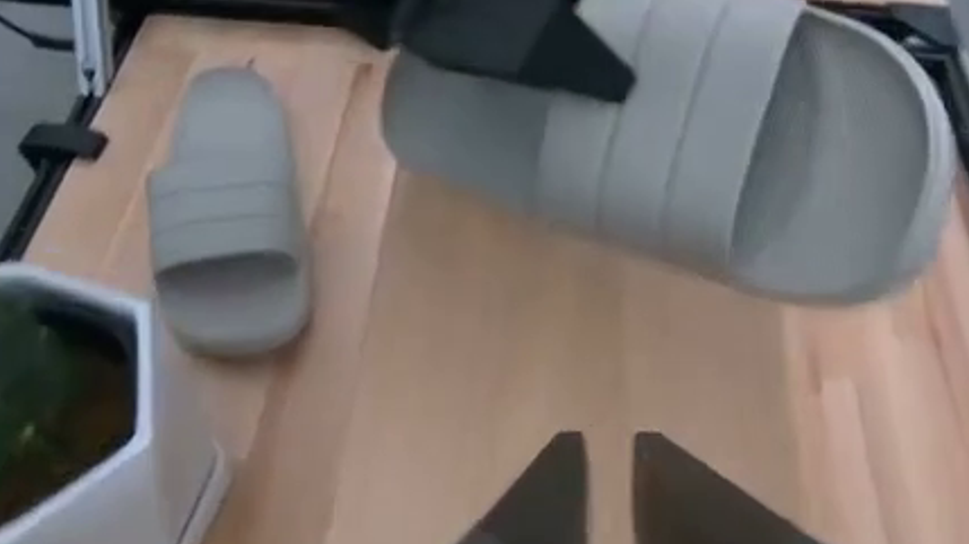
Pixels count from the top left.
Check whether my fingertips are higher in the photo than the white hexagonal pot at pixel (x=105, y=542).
yes
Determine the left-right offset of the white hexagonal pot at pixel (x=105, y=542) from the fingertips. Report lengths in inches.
left 8.5 inches
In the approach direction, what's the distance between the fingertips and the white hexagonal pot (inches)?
7.3 inches
